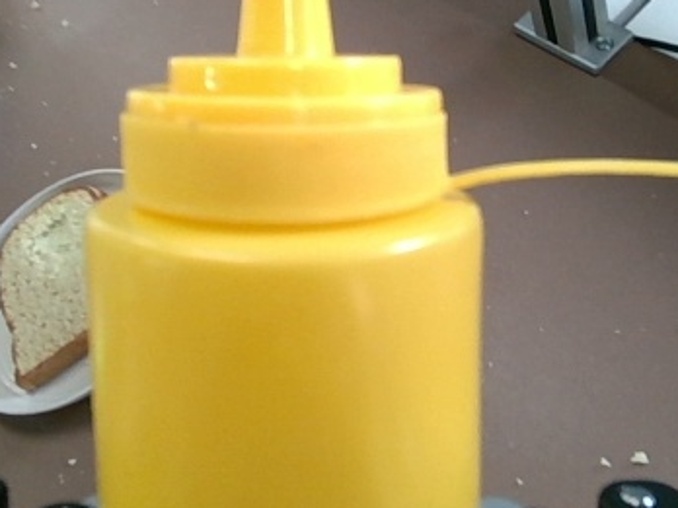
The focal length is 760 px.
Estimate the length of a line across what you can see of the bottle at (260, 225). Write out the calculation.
Actual span ≈ 4.5 cm
Endpoints: (90, 225), (480, 225)
Span in pixels = 480 - 90 = 390 px
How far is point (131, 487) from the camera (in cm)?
8.5
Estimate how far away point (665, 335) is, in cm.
41.9
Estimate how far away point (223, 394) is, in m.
0.079
